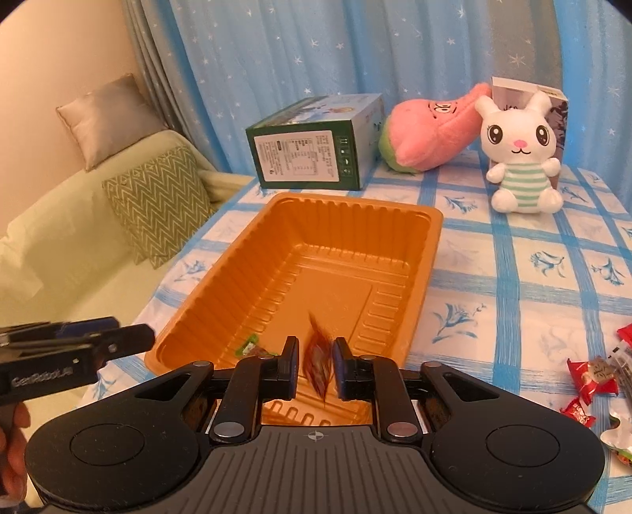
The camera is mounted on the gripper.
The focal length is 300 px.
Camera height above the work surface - 24.8 centimetres
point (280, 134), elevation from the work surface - 10.7 centimetres
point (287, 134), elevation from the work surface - 10.6 centimetres
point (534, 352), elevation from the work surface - 0.0 centimetres
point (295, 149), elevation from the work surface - 7.8 centimetres
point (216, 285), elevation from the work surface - 5.4 centimetres
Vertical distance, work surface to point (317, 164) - 4.8 centimetres
